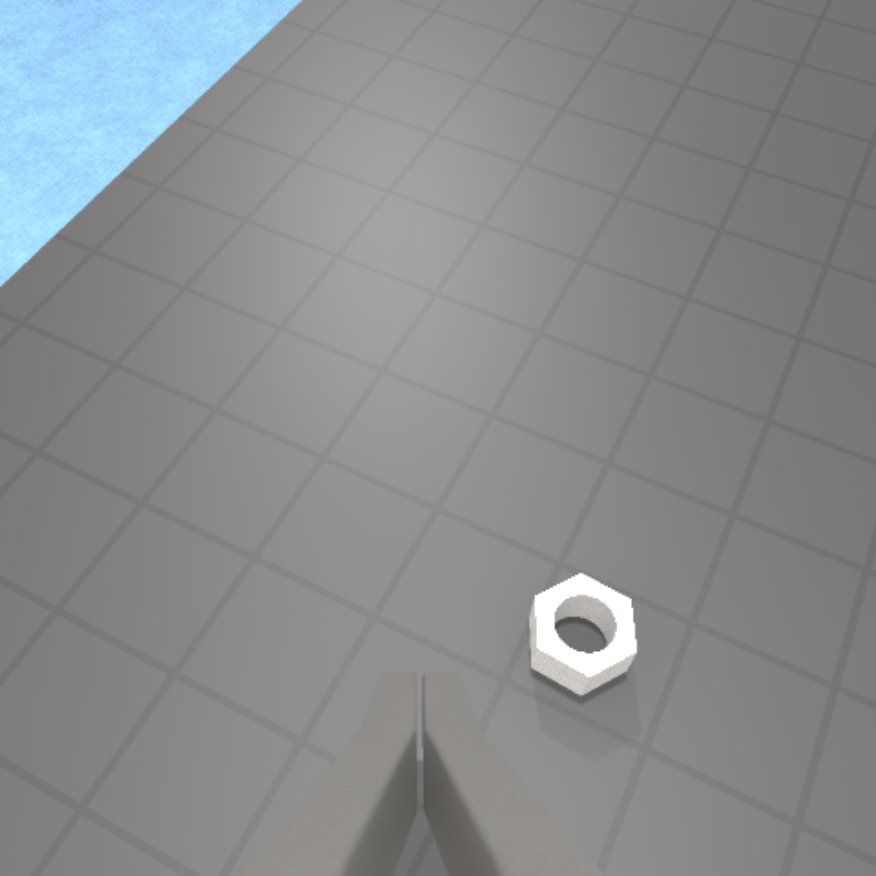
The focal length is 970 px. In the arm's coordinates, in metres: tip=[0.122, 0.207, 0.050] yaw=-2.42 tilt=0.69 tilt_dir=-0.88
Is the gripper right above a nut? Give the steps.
Nut: at (594, 610)
Where the gripper would land if lowered vertically: (416, 758)
Offset right in the picture ≈ 0.036 m
Offset up in the picture ≈ 0.029 m
Picture right, in the arm's axes = (cos(yaw), sin(yaw)) = (cos(-2.42), sin(-2.42)) = (-0.751, -0.661)
Picture up, in the arm's axes = (-sin(yaw), cos(yaw)) = (0.661, -0.751)
Move = offset right × picture right + offset up × picture up = 0.036 × (-0.751, -0.661) + 0.029 × (0.661, -0.751) = (-0.008, -0.046) m
Goal = tip + move = (0.122, 0.207) + (-0.008, -0.046) = (0.114, 0.161) m
Length of the move = √((-0.008)² + (-0.046)²) = 0.047 m
Lined up (within 0.02 m)? 0.047 ≥ 0.02, so no
